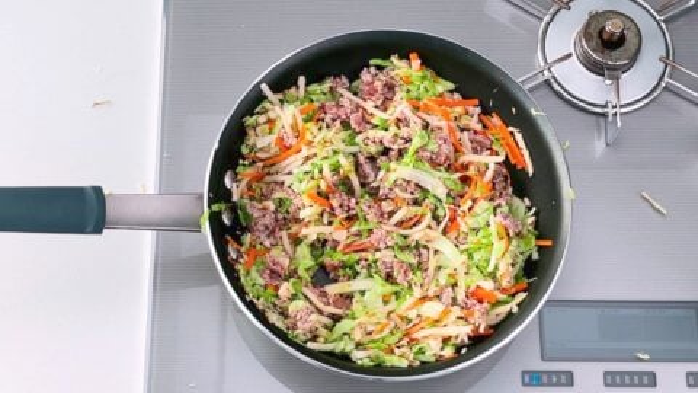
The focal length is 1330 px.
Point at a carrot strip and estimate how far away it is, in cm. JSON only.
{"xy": [509, 141], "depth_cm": 100.1}
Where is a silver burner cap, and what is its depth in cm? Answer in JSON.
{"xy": [608, 42], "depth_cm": 102.4}
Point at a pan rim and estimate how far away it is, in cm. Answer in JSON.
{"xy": [416, 373], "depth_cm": 92.6}
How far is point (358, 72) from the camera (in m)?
1.028
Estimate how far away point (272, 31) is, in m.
1.060
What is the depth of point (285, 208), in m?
0.993
